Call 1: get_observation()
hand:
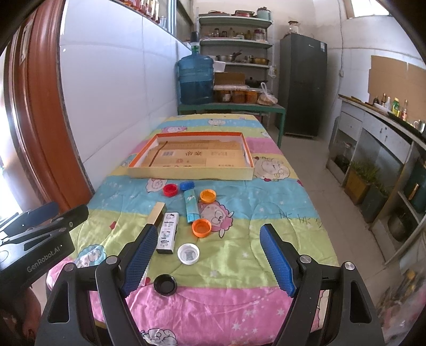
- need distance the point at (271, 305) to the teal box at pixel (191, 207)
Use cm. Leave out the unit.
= 20.9
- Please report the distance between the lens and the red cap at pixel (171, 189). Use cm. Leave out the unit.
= 34.5
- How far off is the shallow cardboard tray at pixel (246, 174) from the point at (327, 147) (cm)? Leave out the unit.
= 215.9
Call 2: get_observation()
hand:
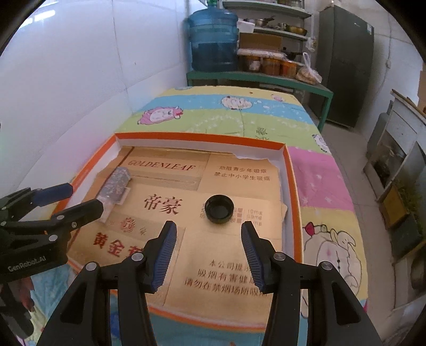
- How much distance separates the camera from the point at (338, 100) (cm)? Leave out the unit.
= 123.1
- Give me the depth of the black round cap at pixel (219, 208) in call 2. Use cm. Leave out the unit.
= 17.4
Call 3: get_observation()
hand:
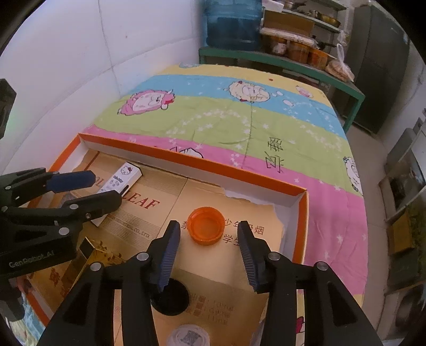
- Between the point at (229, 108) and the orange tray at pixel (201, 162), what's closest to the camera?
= orange tray at pixel (201, 162)
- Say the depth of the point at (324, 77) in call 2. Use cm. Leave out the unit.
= 115.6
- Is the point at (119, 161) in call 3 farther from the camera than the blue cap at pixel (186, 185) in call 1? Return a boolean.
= False
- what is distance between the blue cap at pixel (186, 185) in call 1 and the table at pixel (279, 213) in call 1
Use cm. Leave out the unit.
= 19.2
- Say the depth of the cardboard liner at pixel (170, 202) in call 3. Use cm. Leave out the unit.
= 15.3
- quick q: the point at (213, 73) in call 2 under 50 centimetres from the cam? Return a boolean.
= False
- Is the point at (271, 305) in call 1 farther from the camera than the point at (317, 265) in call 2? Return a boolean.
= True
